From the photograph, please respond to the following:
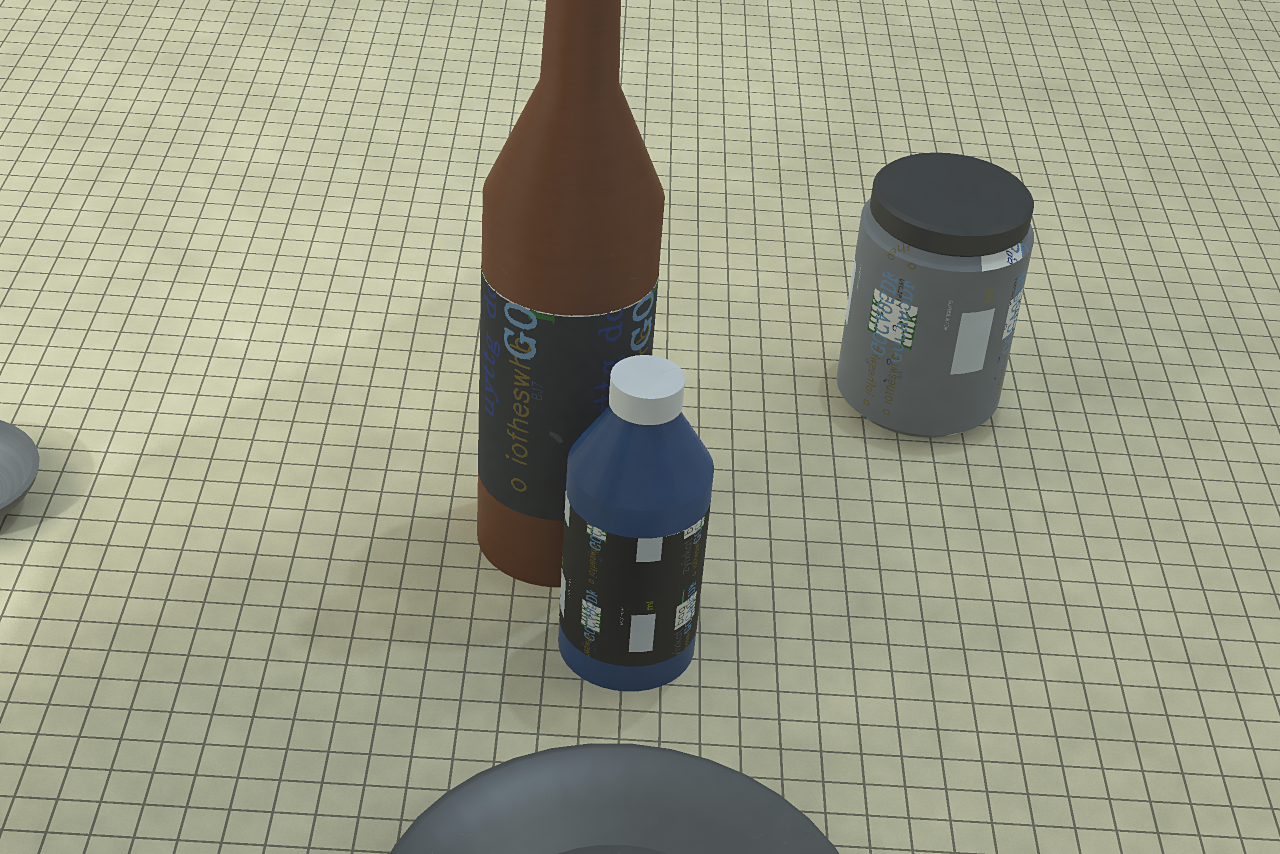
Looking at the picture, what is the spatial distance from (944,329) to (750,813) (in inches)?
11.50

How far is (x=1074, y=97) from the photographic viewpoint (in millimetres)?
1320

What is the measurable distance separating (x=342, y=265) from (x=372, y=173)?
105mm

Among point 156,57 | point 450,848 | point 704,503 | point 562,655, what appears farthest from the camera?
point 156,57

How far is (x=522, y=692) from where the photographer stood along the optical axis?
0.835 meters

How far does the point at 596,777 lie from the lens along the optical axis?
0.779 metres

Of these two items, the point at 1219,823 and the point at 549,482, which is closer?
the point at 1219,823

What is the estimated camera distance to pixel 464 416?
99.0cm

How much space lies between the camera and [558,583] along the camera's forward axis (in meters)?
0.889

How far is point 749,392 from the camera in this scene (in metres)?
1.022

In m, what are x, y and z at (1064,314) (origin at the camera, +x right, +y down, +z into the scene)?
(0.241, -0.064, 1.102)

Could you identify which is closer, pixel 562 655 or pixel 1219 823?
pixel 1219 823

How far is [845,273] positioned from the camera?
112.2cm

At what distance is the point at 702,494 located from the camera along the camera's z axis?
0.791 metres

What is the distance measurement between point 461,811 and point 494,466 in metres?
0.170

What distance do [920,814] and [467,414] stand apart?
32.7 cm

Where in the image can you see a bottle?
(635, 533)

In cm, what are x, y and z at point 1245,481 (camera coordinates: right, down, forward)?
(30.8, 2.8, 98.8)
